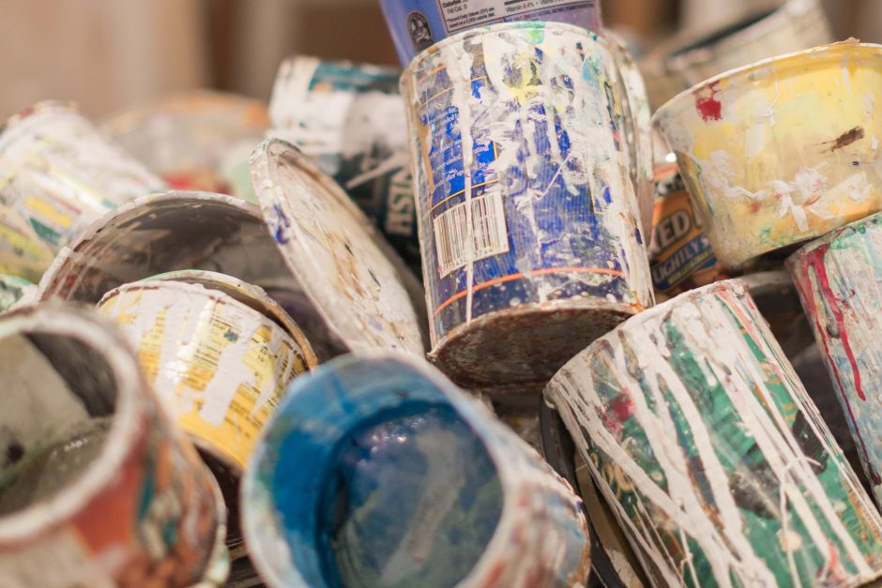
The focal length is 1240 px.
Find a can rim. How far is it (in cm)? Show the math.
Position in the image: (656, 313)
Edges: (543, 390), (738, 278)
Size in the image = √((738 - 543)² + (390 - 278)²) = 225 px
Real size ≈ 9.6 cm
Distance = focal length · real size / size in the image = 1240 · 9.6 / 225 = 52.9 cm
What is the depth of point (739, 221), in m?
0.563
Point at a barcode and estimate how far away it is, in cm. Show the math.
Position in the image: (473, 236)
Edges: (438, 259), (502, 206)
Size in the image = √((502 - 438)² + (259 - 206)²) = 83 px
Real size ≈ 3.6 cm
Distance = focal length · real size / size in the image = 1240 · 3.6 / 83 = 53.8 cm
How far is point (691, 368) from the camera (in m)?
0.511
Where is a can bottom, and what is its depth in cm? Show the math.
Position in the image: (523, 345)
Edges: (442, 369), (639, 309)
Size in the image = √((639 - 442)² + (369 - 309)²) = 206 px
Real size ≈ 9.3 cm
Distance = focal length · real size / size in the image = 1240 · 9.3 / 206 = 56.0 cm
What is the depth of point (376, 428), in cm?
52.3
